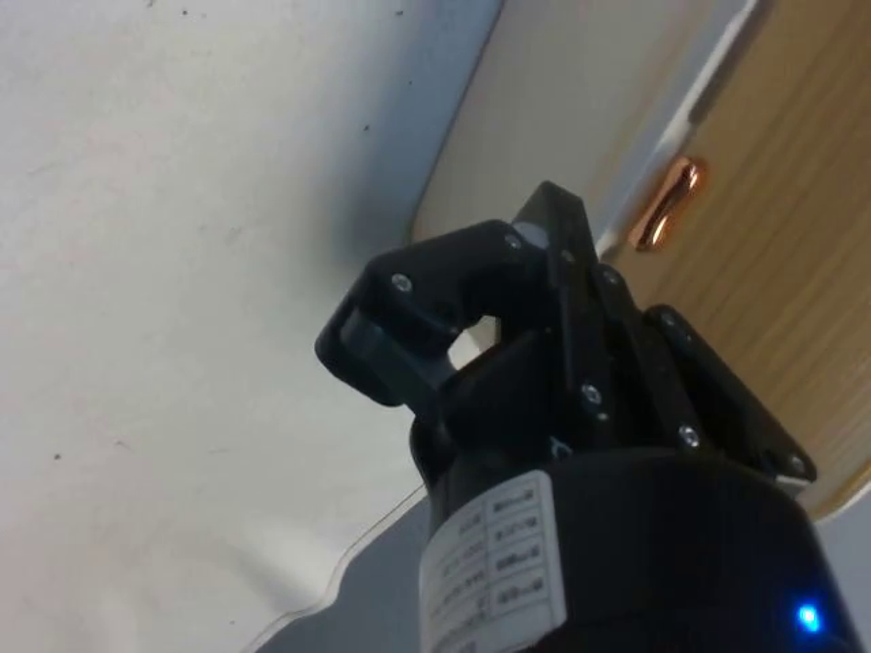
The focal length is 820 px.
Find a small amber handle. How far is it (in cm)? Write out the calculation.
Pixel: (682, 184)
Opposite edges: (641, 250), (695, 159)
Size in pixels = √((695 − 641)² + (250 − 159)²) = 106 px
True size ≈ 4.3 cm
Distance = focal length × true size / size in pixels = 820 × 4.3 / 106 = 33.3 cm
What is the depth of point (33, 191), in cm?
35.1
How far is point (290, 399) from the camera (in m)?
0.553
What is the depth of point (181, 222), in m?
0.404
